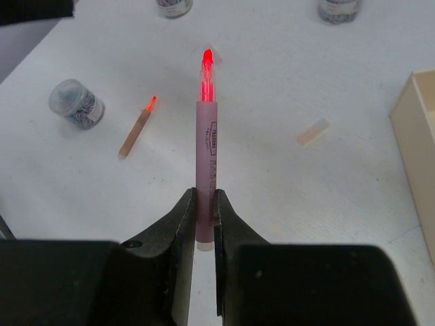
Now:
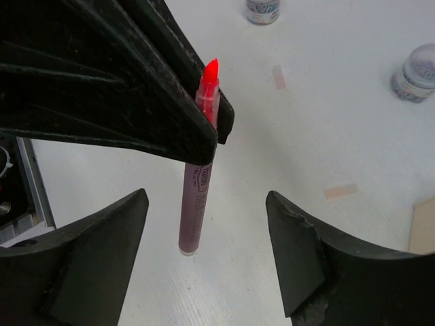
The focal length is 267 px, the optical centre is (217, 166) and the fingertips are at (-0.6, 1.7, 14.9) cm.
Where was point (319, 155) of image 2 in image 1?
[278, 108]
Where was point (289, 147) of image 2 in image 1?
[247, 112]
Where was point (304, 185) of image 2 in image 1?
[275, 141]
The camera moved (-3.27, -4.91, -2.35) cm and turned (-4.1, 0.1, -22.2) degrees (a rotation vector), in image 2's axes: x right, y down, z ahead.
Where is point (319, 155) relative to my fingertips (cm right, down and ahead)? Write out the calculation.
Same point in image 1: (278, 108)
Lens distortion: small
With the camera's turn undone = (278, 108) rotated by (4.1, -0.1, 22.2) degrees = (300, 116)
Shift in y = 116 - 155 = -39 px
Pixels from centre = 116 - 166 = -50 px
Depth = (focal length * move down - pixels from centre * move ahead) / shift = (267 * (-4.91) - (-50) * (-2.35)) / (-39) = (-1310.97 - 117.5) / (-39) = -1428.47 / (-39) = 36.6 cm
Right of the camera = (x - centre x) * depth / focal length = (319 - 217) * 36.6 / 267 = 14.0 cm
Down from the camera = (y - centre y) * depth / focal length = (155 - 166) * 36.6 / 267 = -1.5 cm
From the fingertips = (right, down, depth) - fingertips = (14.0, -1.5, 36.6) - (-0.6, 1.7, 14.9) = (14.6, -3.2, 21.7) cm
Is that point where the fingertips would close? no
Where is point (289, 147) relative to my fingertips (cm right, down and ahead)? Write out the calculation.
Same point in image 1: (247, 112)
Lens distortion: small
With the camera's turn undone = (247, 112) rotated by (4.1, -0.1, 22.2) degrees = (269, 108)
Shift in y = 108 - 147 = -39 px
Pixels from centre = 108 - 166 = -58 px
Depth = (focal length * move down - pixels from centre * move ahead) / shift = (267 * (-4.91) - (-58) * (-2.35)) / (-39) = (-1310.97 - 136.3) / (-39) = -1447.27 / (-39) = 37.1 cm
Right of the camera ~ 10.0 cm
Down from the camera ~ -2.8 cm
From the fingertips = (right, down, depth) - fingertips = (10.0, -2.8, 37.1) - (-0.6, 1.7, 14.9) = (10.6, -4.5, 22.2) cm
Is that point where the fingertips would close? no
